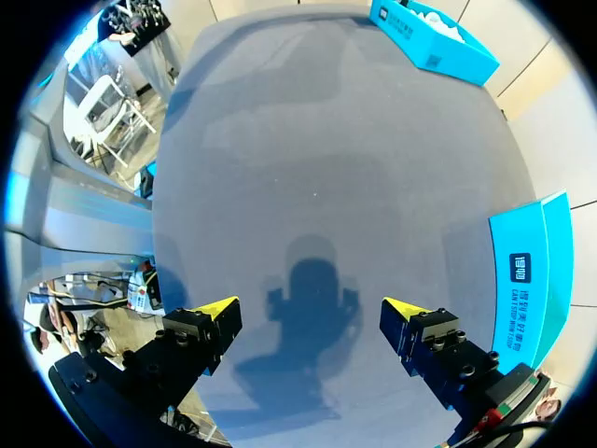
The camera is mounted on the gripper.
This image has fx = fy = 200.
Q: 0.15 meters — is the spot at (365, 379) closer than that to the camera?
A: nope
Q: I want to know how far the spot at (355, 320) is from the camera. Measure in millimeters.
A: 260 millimeters
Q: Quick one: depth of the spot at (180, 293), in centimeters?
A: 26.6 centimeters
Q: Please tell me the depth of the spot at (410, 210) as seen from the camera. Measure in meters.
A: 0.279 meters
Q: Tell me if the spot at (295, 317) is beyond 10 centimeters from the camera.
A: yep
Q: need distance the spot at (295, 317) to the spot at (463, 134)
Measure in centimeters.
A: 49.1 centimeters
